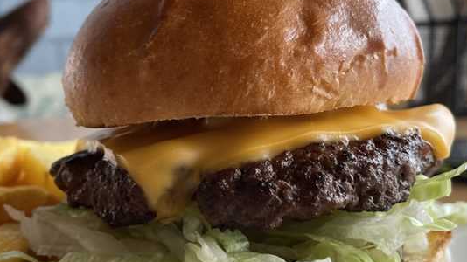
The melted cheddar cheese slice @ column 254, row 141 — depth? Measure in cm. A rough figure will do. 26 cm
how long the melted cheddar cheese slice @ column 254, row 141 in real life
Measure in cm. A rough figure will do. 10 cm
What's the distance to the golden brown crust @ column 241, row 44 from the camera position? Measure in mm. 253 mm
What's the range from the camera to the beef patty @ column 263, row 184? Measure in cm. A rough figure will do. 26 cm
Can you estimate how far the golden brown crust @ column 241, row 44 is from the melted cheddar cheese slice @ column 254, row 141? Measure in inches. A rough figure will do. 1 in
